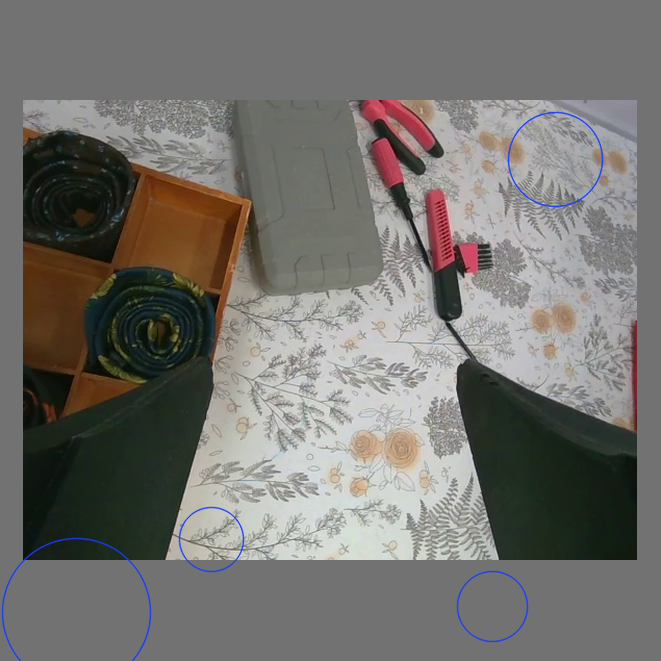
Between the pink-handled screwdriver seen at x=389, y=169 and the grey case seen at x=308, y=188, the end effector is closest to the grey case.
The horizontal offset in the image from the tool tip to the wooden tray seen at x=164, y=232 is 159 mm to the left.
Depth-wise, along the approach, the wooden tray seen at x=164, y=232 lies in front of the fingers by 212 mm.
